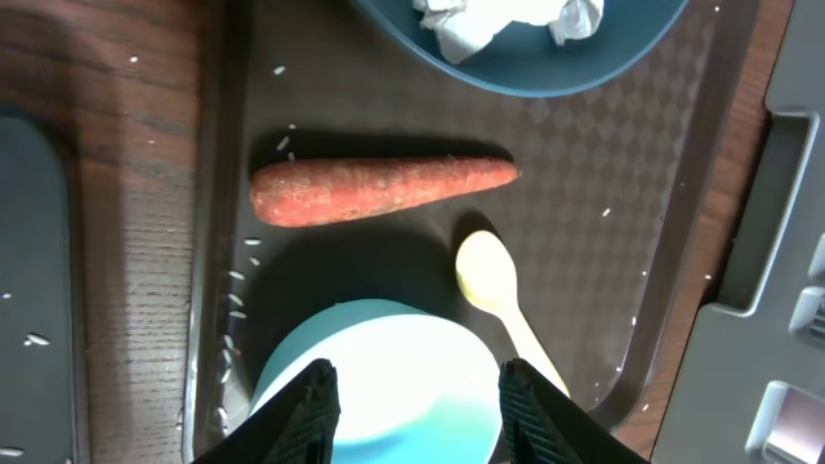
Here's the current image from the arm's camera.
how much sideways and how much vertical for the gripper to target the light blue bowl at (522, 66)
Right by 47 millimeters, then up by 57 millimeters
please estimate depth for the light blue bowl at (522, 66)
181 millimeters
